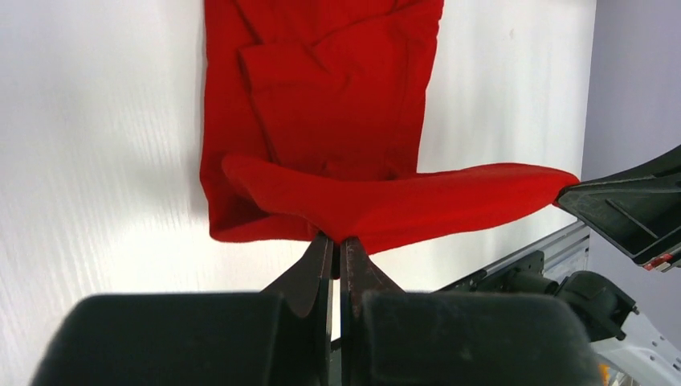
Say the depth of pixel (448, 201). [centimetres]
17.9 cm
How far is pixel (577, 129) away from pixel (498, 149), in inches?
10.1 in
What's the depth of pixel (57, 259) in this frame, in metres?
0.225 m
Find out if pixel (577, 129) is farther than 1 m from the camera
No
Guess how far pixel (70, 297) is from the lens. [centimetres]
23.2 cm
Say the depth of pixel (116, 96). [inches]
9.1 in
